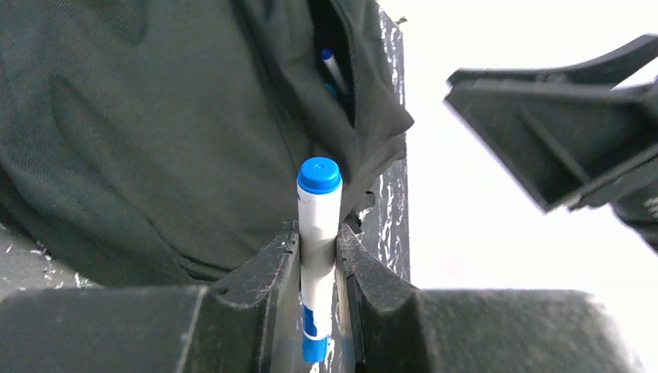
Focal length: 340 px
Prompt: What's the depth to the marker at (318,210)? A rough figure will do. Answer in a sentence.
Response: The z-distance from the camera to the marker at (318,210) is 5 in.

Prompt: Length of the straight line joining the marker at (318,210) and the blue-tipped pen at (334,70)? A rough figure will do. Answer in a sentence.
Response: The vector from the marker at (318,210) to the blue-tipped pen at (334,70) has a length of 8 in.

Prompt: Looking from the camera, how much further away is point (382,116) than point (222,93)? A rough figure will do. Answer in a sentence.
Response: In this image, point (382,116) is behind point (222,93) by roughly 3 in.

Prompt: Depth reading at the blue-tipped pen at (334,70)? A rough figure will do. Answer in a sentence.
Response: The blue-tipped pen at (334,70) is at a depth of 11 in.

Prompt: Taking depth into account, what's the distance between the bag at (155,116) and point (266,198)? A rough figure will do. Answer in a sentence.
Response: Point (266,198) lies at a distance from the bag at (155,116) of about 4 in.

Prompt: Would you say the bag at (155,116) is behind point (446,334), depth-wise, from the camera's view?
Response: yep

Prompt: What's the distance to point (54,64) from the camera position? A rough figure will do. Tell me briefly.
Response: Along the camera's viewing axis, point (54,64) is 7 in out.

